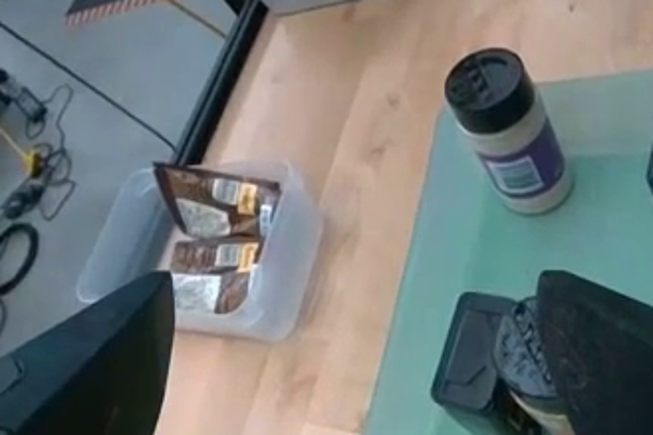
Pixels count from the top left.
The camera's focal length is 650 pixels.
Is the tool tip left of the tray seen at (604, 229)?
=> yes
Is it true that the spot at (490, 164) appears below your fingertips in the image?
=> no
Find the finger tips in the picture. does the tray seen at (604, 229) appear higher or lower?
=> higher
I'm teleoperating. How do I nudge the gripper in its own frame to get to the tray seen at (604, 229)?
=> right by 178 mm, down by 96 mm, forward by 260 mm
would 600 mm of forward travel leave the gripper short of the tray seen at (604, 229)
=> no
